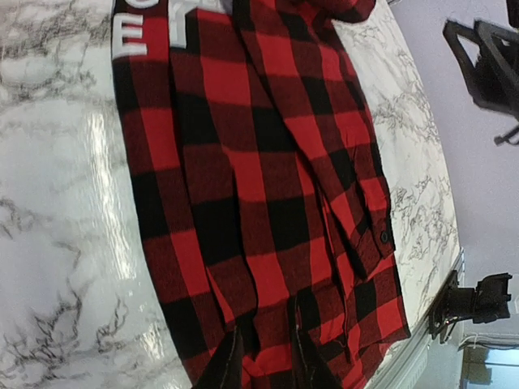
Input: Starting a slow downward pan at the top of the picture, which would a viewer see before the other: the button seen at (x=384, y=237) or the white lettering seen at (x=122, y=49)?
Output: the white lettering
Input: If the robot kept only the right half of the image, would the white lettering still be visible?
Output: no
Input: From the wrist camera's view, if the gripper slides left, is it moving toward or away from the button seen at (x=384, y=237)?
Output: away from
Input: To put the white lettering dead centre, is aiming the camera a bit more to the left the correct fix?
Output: yes
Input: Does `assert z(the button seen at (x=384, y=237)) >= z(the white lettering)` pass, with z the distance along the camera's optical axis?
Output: yes
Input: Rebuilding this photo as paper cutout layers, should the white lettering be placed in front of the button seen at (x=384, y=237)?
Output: yes
